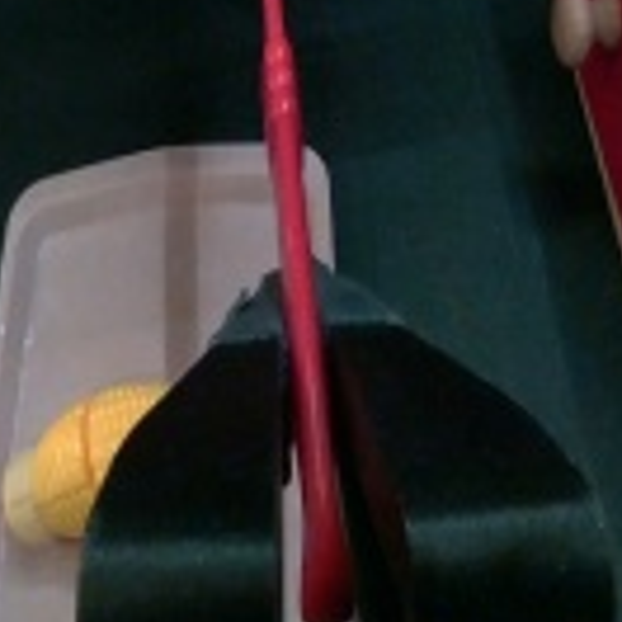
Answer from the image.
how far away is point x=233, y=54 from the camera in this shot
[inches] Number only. 14.7
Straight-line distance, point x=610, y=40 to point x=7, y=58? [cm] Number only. 30.2
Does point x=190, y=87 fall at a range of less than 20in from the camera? Yes
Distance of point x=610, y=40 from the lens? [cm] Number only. 29.0
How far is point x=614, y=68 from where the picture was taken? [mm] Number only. 302
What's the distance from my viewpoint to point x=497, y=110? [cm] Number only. 34.7
